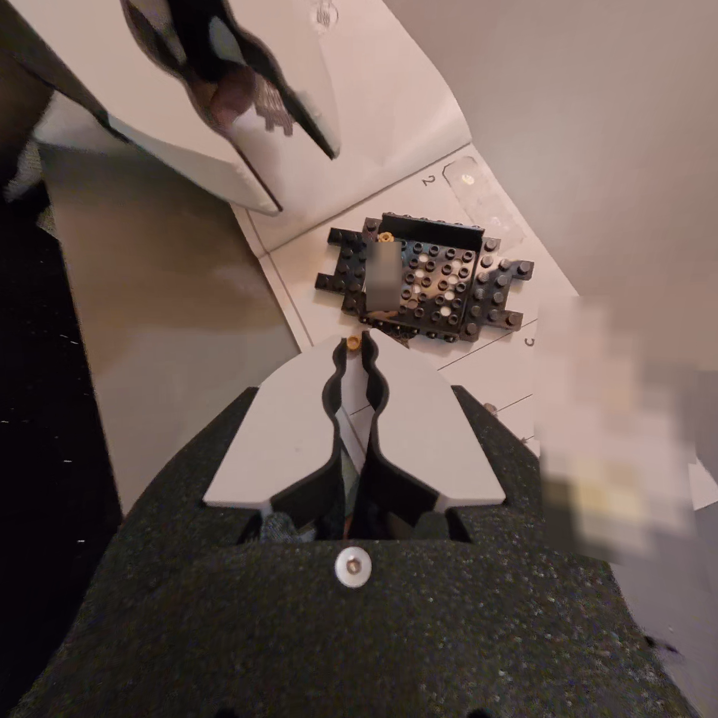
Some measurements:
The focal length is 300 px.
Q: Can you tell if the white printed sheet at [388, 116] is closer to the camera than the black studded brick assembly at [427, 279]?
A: no
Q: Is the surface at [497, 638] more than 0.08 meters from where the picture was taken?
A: no
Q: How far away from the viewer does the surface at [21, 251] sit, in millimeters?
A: 190 millimeters
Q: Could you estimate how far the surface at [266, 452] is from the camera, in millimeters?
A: 74 millimeters
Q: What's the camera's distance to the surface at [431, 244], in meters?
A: 0.149 meters
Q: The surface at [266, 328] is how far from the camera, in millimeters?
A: 161 millimeters
